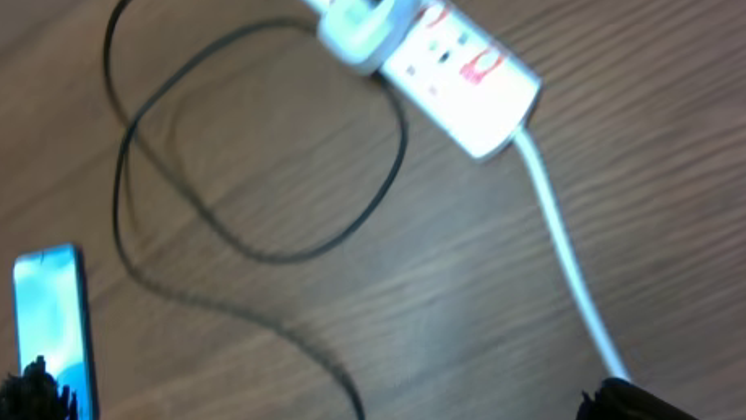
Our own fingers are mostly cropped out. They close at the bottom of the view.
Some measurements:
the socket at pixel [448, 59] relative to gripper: right 76 millimetres, up 14 millimetres, forward 310 millimetres
